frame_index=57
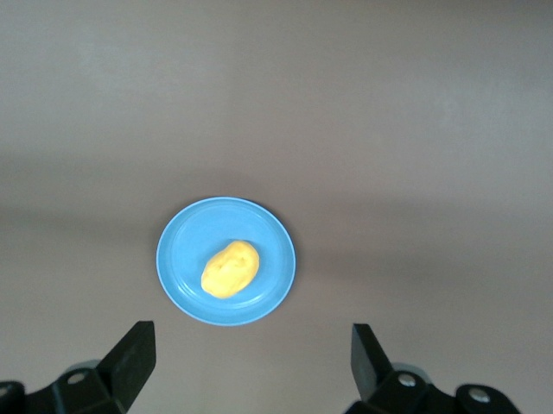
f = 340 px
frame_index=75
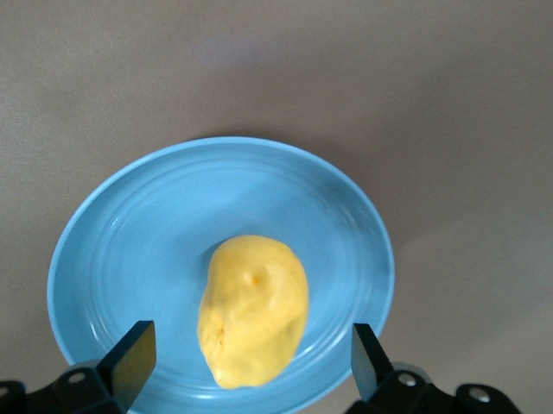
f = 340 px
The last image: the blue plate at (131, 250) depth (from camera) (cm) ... 19.5
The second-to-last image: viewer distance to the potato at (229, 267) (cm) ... 45.3
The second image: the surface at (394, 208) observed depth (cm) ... 21.7
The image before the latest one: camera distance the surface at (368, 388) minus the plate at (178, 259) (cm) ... -37.1
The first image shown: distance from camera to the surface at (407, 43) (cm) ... 42.8
